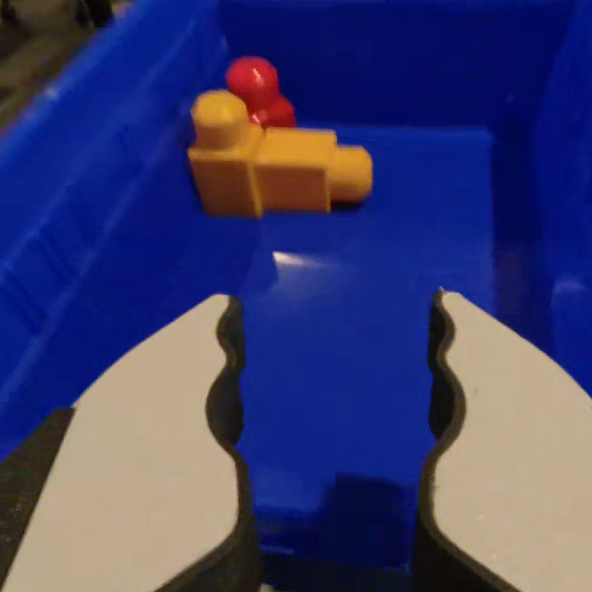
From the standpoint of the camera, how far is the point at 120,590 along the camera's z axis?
0.064 meters

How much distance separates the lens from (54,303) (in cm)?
21.6

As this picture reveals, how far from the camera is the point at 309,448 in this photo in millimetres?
217

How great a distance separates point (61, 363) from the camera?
8.58 inches

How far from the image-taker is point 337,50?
0.349m

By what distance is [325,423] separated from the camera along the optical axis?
0.737 ft

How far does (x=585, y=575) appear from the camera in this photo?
0.205 ft
